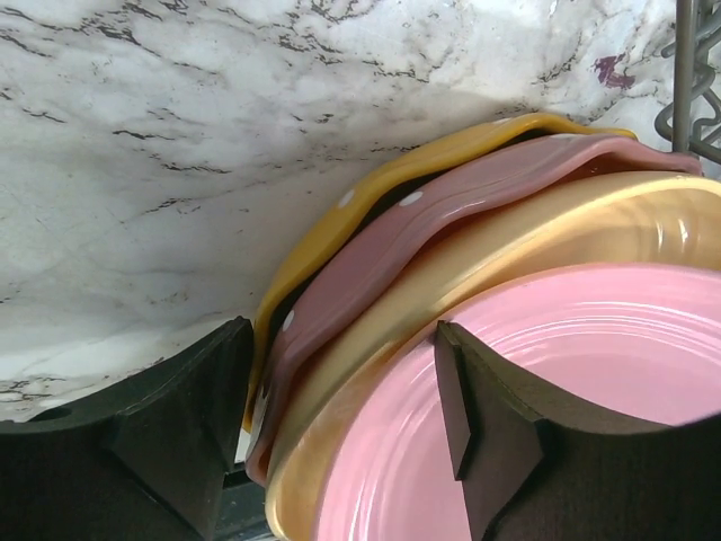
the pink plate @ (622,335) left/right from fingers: right: 10.2 cm
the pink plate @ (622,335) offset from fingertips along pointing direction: 0.6 cm
